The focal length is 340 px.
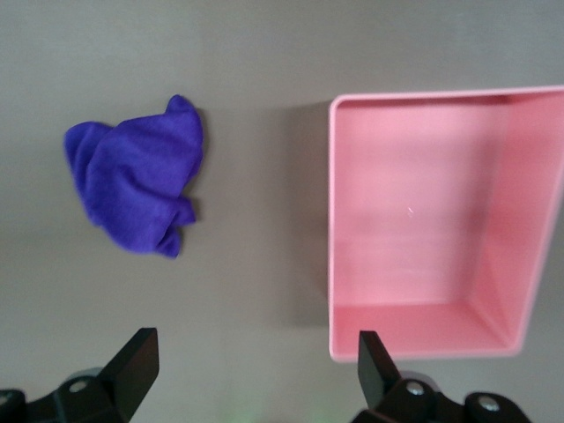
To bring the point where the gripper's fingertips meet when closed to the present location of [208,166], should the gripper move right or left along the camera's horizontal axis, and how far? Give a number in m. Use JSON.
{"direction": "left", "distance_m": 0.088}

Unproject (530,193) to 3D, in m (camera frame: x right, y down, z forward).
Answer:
(0.281, -0.022, 0.387)

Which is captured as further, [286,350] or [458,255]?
[286,350]

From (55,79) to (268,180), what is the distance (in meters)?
0.284

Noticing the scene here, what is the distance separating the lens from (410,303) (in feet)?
1.686

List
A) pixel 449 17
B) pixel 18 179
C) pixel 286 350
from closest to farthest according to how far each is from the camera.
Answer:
pixel 449 17 < pixel 18 179 < pixel 286 350

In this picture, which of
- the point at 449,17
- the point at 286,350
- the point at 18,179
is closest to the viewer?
the point at 449,17

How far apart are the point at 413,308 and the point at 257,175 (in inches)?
11.85

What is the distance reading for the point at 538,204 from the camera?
0.375 meters

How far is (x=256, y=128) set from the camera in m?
0.426

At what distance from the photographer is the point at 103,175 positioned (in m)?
0.424

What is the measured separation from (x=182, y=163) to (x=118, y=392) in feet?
1.096

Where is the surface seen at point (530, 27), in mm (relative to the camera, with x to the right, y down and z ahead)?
(278, -210, 383)

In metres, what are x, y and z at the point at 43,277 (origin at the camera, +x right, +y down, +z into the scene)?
(-0.359, 0.096, 0.505)

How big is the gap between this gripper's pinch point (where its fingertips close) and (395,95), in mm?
260

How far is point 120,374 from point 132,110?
379 mm

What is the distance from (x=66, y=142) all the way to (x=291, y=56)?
0.976ft

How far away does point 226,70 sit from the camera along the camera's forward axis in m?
0.402

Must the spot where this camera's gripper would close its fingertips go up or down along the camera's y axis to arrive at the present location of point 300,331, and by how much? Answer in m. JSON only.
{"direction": "down", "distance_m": 0.128}

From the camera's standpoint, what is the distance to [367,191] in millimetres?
451

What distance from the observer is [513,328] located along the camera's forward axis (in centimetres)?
42.3

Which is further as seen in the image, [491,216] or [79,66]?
[491,216]

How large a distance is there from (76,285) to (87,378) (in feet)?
1.559

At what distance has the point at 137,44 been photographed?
39.2cm

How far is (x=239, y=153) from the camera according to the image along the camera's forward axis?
17.24 inches

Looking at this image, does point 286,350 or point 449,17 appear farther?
point 286,350

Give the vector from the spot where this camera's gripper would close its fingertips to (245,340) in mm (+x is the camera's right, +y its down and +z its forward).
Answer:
(-51, 145, 382)
